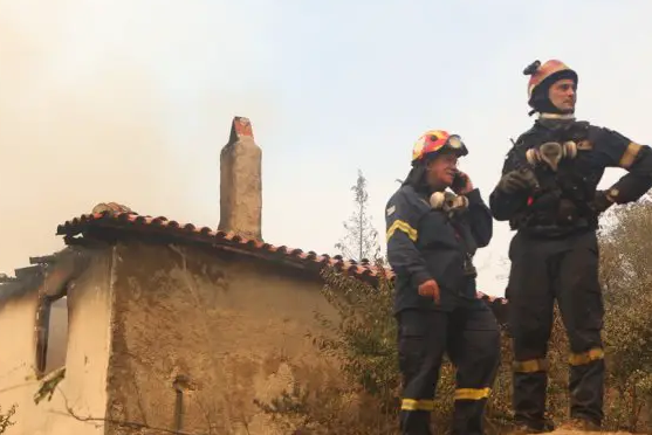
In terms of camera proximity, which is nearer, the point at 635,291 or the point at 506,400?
the point at 506,400

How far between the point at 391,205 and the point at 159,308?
225 inches

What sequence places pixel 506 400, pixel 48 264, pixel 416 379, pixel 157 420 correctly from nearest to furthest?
1. pixel 416 379
2. pixel 506 400
3. pixel 157 420
4. pixel 48 264

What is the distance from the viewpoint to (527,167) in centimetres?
588

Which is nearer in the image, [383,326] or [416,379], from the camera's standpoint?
[416,379]

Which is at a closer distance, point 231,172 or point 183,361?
point 183,361

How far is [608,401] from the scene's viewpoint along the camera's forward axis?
10.5 metres

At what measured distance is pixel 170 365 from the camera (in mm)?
11011

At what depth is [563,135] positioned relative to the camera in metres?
5.84

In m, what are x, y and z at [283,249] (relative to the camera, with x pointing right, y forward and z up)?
(-0.57, 11.93, -0.44)

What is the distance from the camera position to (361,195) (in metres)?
30.0

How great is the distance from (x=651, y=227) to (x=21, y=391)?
14821mm

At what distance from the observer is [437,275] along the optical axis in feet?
19.6

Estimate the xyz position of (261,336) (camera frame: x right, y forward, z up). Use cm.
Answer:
(-86, 1185, -160)

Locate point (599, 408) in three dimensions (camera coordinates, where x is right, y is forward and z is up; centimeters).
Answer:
(166, 537, -116)

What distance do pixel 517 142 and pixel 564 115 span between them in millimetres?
358

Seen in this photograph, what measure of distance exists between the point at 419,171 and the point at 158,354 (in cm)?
579

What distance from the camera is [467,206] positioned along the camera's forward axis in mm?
6236

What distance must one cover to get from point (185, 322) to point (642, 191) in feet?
22.9

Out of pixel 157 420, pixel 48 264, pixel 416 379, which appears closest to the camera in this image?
pixel 416 379

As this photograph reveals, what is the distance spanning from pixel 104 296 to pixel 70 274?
1.39 meters

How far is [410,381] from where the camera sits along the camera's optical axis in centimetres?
583

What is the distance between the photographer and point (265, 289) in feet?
39.6
